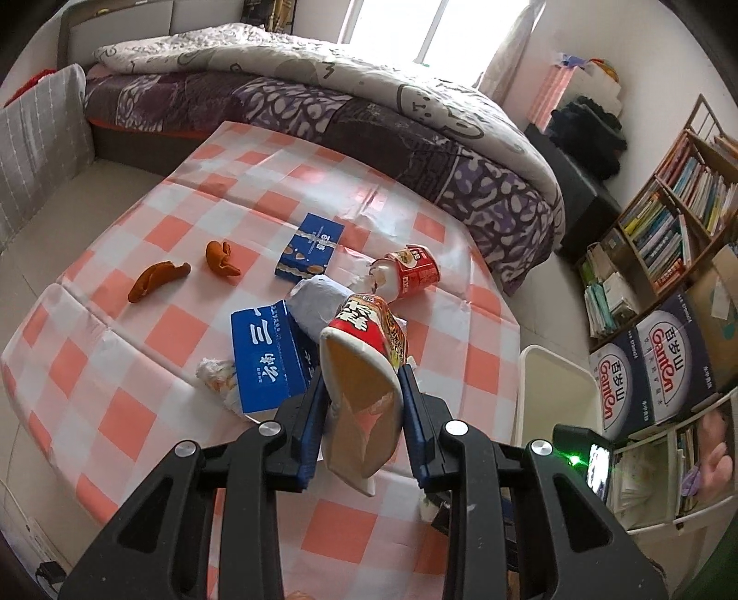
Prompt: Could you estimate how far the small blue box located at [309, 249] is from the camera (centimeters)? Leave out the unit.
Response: 34.3

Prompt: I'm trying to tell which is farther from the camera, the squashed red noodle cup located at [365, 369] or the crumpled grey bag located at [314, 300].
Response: crumpled grey bag

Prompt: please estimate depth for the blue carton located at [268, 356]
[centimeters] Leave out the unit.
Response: 23.4

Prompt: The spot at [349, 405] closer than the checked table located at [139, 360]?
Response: yes

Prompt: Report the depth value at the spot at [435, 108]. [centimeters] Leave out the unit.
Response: 51.4

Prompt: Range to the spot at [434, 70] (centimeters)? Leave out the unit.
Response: 181.6

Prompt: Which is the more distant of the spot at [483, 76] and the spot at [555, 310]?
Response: spot at [483, 76]

